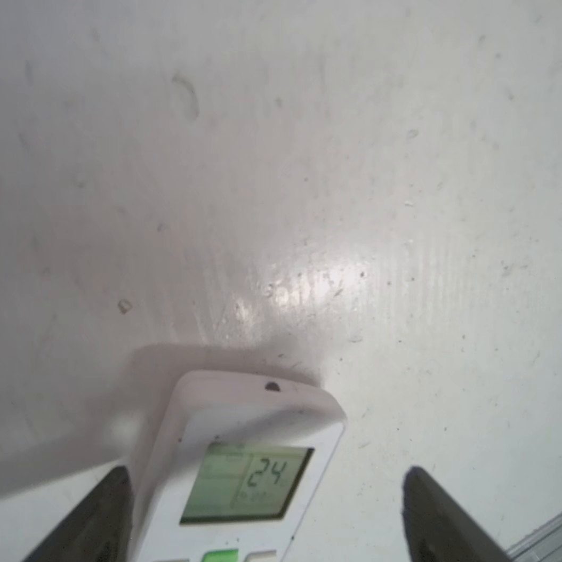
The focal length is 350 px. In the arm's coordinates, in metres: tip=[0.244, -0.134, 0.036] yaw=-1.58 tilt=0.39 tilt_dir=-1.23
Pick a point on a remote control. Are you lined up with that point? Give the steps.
Remote control: pixel (291, 413)
Going straight down, the gripper lands at: (248, 466)
Error right in the picture ≈ 0.013 m
Error up in the picture ≈ 0.014 m
Picture right, in the arm's axes = (cos(yaw), sin(yaw)) = (cos(-1.58), sin(-1.58)) = (-0.009, -1.000)
Picture up, in the arm's axes = (-sin(yaw), cos(yaw)) = (1.000, -0.009)
Move = error right × picture right + error up × picture up = 0.013 × (-0.009, -1.000) + 0.014 × (1.000, -0.009) = (0.014, -0.013) m
Target = tip + move = (0.244, -0.134) + (0.014, -0.013) = (0.258, -0.147) m
Length of the move = √(0.014² + (-0.013)²) = 0.019 m
Lined up (within 0.02 m)? 0.019 < 0.02, so yes
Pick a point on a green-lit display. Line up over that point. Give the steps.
Green-lit display: pixel (247, 482)
Going straight down, the gripper lands at: (248, 466)
Error right in the picture ≈ 0.000 m
Error up in the picture ≈ -0.005 m
Picture right, in the arm's axes = (cos(yaw), sin(yaw)) = (cos(-1.58), sin(-1.58)) = (-0.009, -1.000)
Picture up, in the arm's axes = (-sin(yaw), cos(yaw)) = (1.000, -0.009)
Move = error right × picture right + error up × picture up = 0.000 × (-0.009, -1.000) + (-0.005) × (1.000, -0.009) = (-0.005, 0.000) m
Target = tip + move = (0.244, -0.134) + (-0.005, 0.000) = (0.239, -0.134) m
Length of the move = √((-0.005)² + 0.000²) = 0.005 m
Lined up before the move (within 0.02 m)? 0.005 < 0.02, so yes
